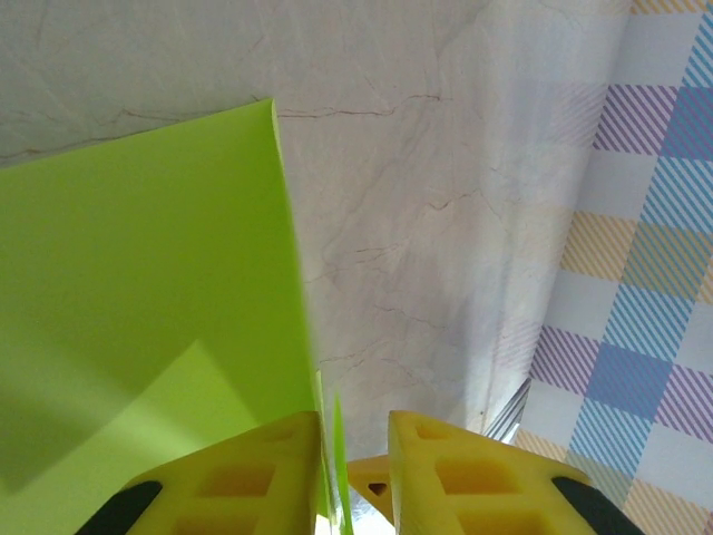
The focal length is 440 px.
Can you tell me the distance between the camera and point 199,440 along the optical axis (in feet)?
0.385

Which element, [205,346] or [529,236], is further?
[529,236]

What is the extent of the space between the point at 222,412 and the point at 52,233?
67 millimetres

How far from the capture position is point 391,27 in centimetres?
14.1

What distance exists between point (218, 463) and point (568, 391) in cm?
69.6

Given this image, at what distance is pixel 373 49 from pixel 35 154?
10.2 centimetres

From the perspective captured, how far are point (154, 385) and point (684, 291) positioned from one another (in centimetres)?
66.6

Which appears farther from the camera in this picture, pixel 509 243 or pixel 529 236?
pixel 529 236

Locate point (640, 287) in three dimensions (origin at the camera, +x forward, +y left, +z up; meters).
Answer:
(0.589, -0.394, -0.025)

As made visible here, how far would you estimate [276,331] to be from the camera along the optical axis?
13.1cm

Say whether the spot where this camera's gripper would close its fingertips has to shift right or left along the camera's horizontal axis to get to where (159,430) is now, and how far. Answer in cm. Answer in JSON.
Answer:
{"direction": "left", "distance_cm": 4.7}

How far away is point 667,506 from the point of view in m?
0.598

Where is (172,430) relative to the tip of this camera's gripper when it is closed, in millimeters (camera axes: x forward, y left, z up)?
(16, 45, -5)

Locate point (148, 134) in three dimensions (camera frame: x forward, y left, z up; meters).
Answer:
(0.085, 0.039, 0.026)

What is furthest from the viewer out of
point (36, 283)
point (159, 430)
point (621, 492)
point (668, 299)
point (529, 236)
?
point (621, 492)

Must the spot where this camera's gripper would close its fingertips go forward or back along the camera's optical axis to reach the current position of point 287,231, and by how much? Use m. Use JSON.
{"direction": "forward", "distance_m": 0.032}

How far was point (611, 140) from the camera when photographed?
58.7 centimetres

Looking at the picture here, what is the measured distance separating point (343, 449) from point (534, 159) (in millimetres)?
263

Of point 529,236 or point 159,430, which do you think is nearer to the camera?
point 159,430

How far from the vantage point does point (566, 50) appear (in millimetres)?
330

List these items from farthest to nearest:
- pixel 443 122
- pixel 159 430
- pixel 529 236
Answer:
1. pixel 529 236
2. pixel 443 122
3. pixel 159 430

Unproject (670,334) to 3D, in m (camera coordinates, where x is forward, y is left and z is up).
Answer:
(0.575, -0.425, -0.088)

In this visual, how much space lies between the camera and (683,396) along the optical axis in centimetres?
57.5

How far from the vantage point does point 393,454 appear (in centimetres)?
8.5

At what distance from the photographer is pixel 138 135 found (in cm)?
8.4

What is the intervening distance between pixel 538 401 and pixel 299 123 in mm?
685

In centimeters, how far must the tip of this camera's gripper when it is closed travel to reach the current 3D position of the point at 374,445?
14.3
